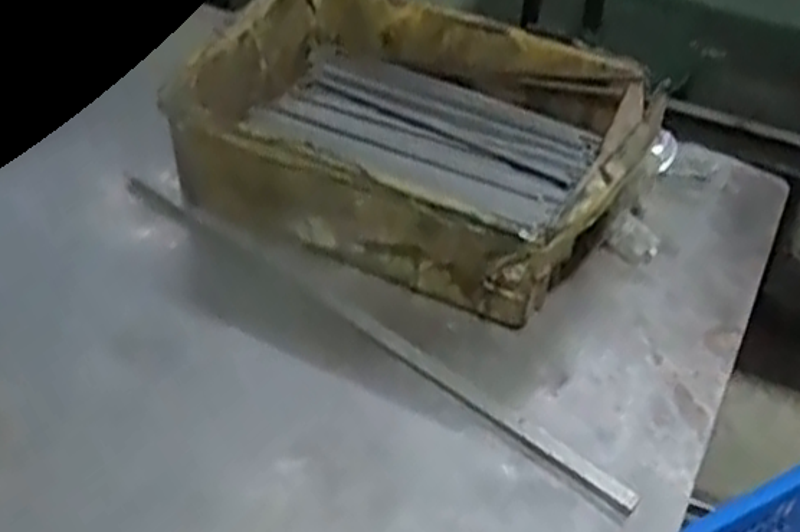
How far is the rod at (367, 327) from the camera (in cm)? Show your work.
Edges: (130, 176), (636, 506)
Physical span ≈ 33.0 cm
Span in the image = sqrt((636 - 130)^2 + (506 - 176)^2) = 604 px
Focal length ≈ 1020 px
Distance from the camera = focal length * physical span / span in the image = 1020 * 33.0 / 604 = 55.7 cm
